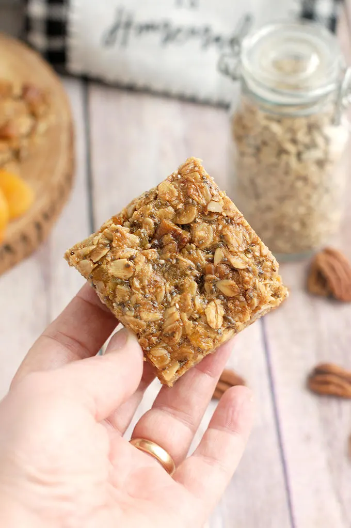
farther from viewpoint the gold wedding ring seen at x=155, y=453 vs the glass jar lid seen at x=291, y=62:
glass jar lid
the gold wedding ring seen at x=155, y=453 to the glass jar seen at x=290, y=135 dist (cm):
17.4
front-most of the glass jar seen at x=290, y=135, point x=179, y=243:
point x=179, y=243
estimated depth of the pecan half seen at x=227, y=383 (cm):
52.5
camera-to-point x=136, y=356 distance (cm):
41.1
